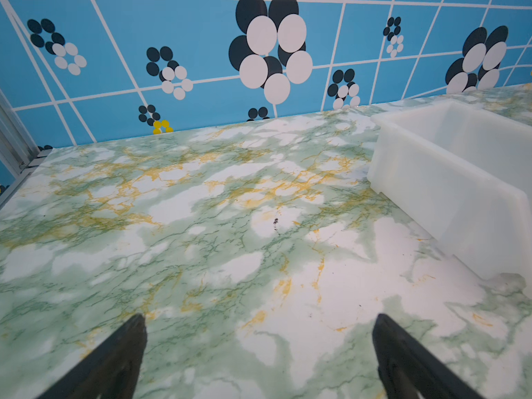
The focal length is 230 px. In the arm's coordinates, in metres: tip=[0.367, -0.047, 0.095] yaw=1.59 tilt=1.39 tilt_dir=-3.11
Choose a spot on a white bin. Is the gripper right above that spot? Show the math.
White bin: pixel (477, 173)
Going straight down, the gripper lands at: (260, 397)
Gap right in the image ≈ 0.167 m
Gap up in the image ≈ 0.101 m
Image right, in the arm's axes = (cos(yaw), sin(yaw)) = (cos(1.59), sin(1.59)) = (-0.019, 1.000)
Image up, in the arm's axes = (-sin(yaw), cos(yaw)) = (-1.000, -0.019)
Move = gap right × image right + gap up × image up = 0.167 × (-0.019, 1.000) + 0.101 × (-1.000, -0.019) = (-0.104, 0.165) m
New position = tip + move = (0.367, -0.047) + (-0.104, 0.165) = (0.263, 0.118) m
Length of the move = √((-0.104)² + 0.165²) = 0.195 m
Lined up (within 0.02 m)? 0.195 ≥ 0.02, so no
